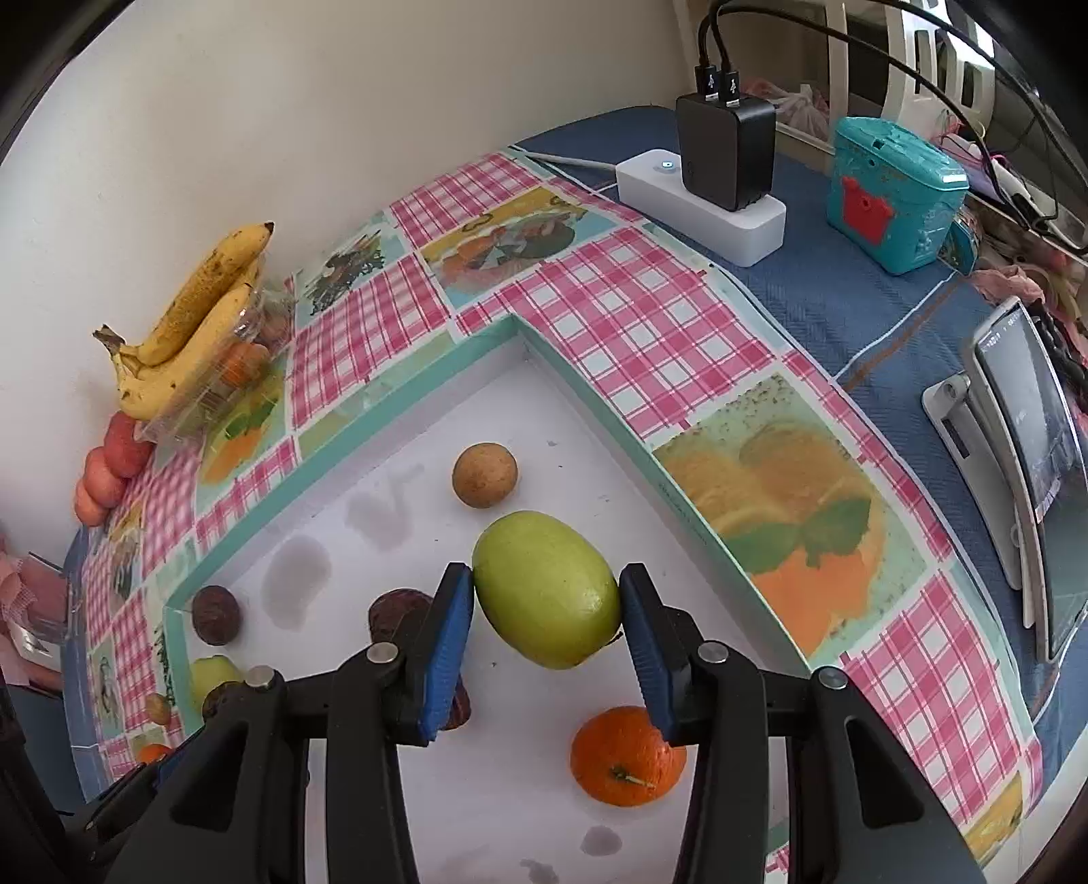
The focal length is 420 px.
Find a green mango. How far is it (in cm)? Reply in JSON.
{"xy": [548, 589], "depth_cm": 10.5}
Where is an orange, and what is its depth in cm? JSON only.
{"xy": [627, 755], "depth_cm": 9.7}
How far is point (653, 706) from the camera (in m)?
0.073
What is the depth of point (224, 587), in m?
0.194
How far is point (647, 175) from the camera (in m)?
0.211
